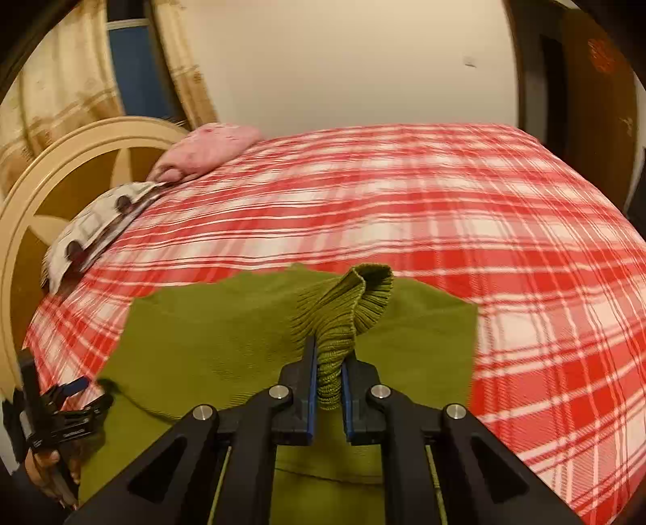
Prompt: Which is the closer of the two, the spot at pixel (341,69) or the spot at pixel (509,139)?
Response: spot at pixel (509,139)

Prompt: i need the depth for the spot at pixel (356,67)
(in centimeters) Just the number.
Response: 129.0

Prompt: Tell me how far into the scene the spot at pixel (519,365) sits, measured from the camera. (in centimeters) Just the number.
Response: 16.4

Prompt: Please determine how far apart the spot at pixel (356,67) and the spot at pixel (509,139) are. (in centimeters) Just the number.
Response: 126.7

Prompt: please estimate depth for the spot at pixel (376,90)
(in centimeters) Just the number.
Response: 138.7

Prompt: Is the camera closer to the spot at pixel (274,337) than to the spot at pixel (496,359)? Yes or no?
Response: No.

